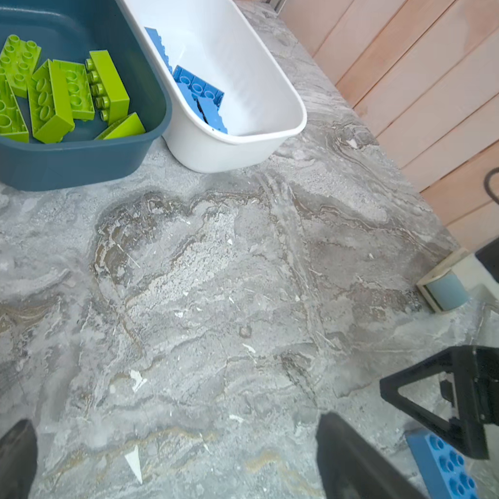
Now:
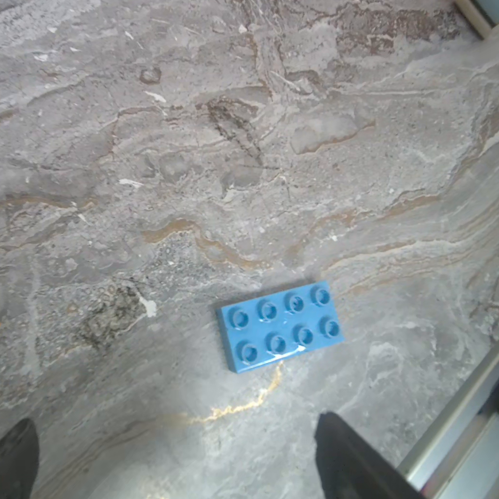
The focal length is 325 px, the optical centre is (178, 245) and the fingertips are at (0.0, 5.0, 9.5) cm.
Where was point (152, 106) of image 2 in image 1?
[247, 355]
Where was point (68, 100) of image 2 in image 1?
[195, 348]
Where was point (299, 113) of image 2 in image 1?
[336, 365]
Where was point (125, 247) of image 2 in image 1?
[234, 474]
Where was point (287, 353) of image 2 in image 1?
out of view
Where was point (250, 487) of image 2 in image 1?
out of view
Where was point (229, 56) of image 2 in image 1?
[291, 318]
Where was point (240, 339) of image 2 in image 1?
out of view
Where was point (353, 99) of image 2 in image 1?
[366, 354]
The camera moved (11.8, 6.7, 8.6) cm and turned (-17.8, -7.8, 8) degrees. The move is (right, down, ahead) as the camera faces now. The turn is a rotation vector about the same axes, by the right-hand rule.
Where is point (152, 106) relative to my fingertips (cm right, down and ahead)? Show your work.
Match in image 1: (247, 355)
Lens distortion: small
Corrected for the turn = (247, 355) rotated by (17.8, 7.8, -8) degrees = (298, 239)
Parallax in x = 298 - 152 = 146 px
Pixels from centre = 298 - 178 = 120 px
Depth = (focal length · move right - pixels from centre · move ahead) / parallax = (325 · 11.8 - 120 · 8.6) / 146 = (3835 - 1032) / 146 = 2803 / 146 = 19.2 cm
Right of the camera ≈ -1.6 cm
Down from the camera ≈ -7.7 cm
Offset = (right, down, depth) - fingertips = (-1.6, -7.7, 19.2) - (0.0, 5.0, 9.5) = (-1.6, -12.7, 9.7) cm
Between the fingers? no
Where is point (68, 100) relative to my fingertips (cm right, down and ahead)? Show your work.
Match in image 1: (195, 348)
Lens distortion: small
Corrected for the turn = (195, 348) rotated by (17.8, 7.8, -8) degrees = (245, 239)
Parallax in x = 245 - 68 = 177 px
Pixels from centre = 245 - 178 = 67 px
Depth = (focal length · move right - pixels from centre · move ahead) / parallax = (325 · 11.8 - 67 · 8.6) / 177 = (3835 - 576.2) / 177 = 3258.8 / 177 = 18.4 cm
Right of the camera ≈ -6.3 cm
Down from the camera ≈ -7.7 cm
Offset = (right, down, depth) - fingertips = (-6.3, -7.7, 18.4) - (0.0, 5.0, 9.5) = (-6.3, -12.7, 8.9) cm
Between the fingers? no
